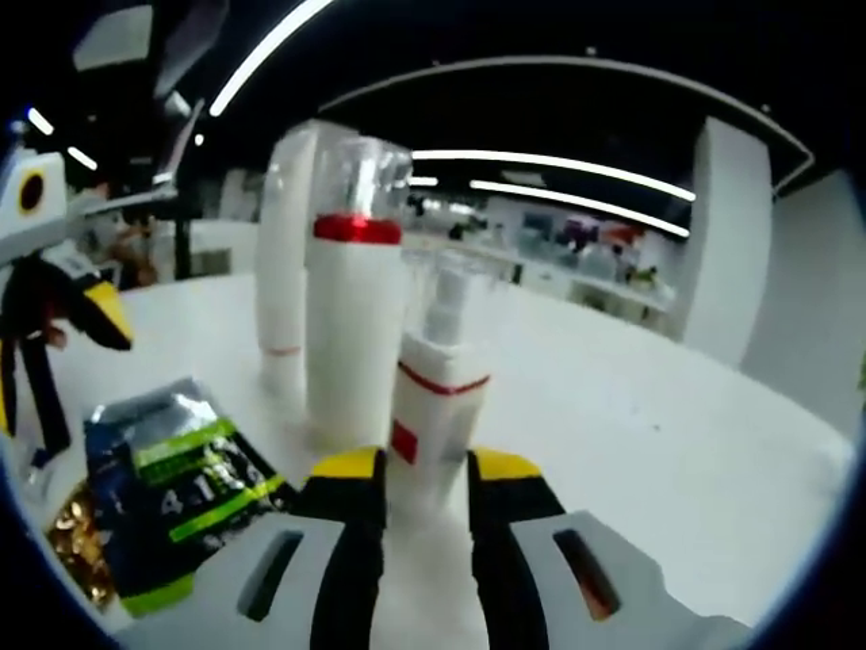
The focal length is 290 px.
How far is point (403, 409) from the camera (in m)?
0.103
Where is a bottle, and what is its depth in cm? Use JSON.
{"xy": [443, 369], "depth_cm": 9.2}
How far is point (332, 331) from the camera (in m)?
0.135
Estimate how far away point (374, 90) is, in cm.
273.1
